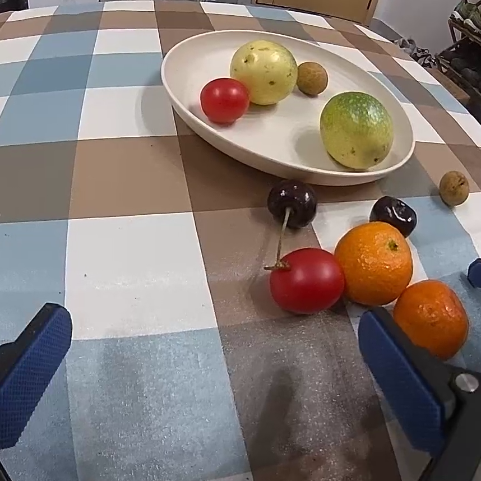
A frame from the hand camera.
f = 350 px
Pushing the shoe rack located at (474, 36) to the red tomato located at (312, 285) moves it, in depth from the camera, closer
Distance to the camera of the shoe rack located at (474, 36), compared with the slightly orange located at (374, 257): farther.
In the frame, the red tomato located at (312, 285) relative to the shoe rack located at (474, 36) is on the left.
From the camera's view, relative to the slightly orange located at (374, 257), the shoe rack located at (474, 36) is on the right.
